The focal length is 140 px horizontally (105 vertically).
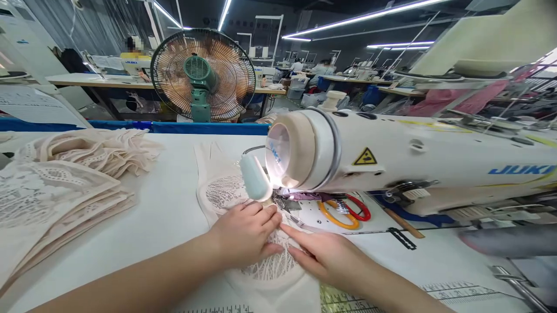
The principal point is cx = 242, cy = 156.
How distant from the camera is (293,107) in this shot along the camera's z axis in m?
3.483

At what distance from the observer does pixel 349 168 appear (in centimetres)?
11.1

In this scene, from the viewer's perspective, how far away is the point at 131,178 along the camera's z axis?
314 mm

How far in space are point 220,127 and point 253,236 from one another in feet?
1.880

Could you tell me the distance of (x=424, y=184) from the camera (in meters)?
0.127

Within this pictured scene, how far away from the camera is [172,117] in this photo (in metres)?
1.981

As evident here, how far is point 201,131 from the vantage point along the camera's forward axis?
636 mm

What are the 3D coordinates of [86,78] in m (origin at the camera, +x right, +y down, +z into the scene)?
(-1.399, -0.929, 1.229)

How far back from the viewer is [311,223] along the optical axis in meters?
0.263

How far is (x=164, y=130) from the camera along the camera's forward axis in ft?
2.046

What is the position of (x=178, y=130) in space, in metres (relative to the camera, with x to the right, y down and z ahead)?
(-0.286, -0.152, 0.620)

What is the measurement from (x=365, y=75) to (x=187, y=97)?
386.8cm

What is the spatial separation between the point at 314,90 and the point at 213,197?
4.975 m

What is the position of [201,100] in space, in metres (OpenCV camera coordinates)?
(-0.174, -0.320, 0.587)

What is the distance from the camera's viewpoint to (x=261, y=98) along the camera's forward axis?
178.4 cm

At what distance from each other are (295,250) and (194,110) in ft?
2.236

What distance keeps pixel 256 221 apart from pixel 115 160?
323mm
